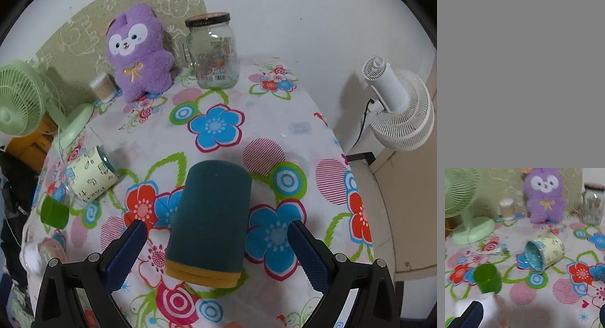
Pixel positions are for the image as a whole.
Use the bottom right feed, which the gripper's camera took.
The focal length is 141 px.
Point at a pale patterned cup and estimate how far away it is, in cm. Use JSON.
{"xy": [544, 251], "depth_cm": 26.9}
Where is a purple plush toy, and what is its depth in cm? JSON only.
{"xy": [544, 194], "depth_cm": 42.0}
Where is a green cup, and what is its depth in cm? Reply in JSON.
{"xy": [488, 278], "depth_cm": 26.6}
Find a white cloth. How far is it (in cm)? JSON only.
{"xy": [491, 313], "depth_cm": 17.7}
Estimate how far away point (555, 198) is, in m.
0.432
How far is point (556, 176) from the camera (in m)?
0.417
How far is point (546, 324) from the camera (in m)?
0.221
